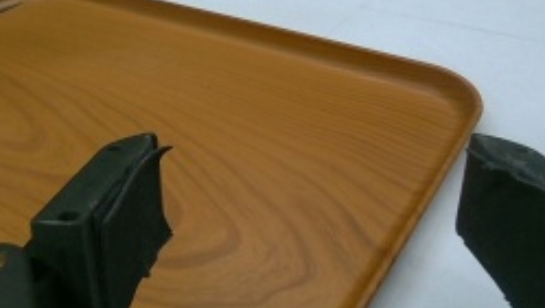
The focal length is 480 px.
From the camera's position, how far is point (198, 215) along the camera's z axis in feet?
0.62

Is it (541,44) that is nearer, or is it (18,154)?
(18,154)

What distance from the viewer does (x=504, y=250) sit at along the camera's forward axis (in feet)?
0.29

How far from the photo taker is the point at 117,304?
8.0 cm

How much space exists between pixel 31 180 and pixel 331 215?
0.436ft

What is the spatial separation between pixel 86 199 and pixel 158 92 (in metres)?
0.19

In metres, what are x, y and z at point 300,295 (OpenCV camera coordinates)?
(0.010, 0.048, 0.159)

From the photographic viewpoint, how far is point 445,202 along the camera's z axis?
0.627ft

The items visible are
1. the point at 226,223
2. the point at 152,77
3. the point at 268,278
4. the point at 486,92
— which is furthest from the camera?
the point at 152,77

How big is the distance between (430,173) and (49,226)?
0.16 metres

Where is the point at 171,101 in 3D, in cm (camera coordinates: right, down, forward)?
(-5.3, -2.8, 25.2)

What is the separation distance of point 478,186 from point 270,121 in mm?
147

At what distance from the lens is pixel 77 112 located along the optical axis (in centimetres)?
24.8

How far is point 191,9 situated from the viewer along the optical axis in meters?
0.32

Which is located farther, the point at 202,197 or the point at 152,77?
the point at 152,77

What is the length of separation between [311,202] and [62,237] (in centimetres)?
13.0

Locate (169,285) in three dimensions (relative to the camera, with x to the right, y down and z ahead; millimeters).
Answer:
(-36, 46, 165)

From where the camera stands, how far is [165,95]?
0.843 ft

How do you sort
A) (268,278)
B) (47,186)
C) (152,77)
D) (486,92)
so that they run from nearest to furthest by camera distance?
(268,278) < (47,186) < (486,92) < (152,77)

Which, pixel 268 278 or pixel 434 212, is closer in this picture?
pixel 268 278

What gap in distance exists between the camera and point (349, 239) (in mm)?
176

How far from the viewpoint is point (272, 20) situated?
0.33 m

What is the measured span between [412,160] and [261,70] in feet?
0.34
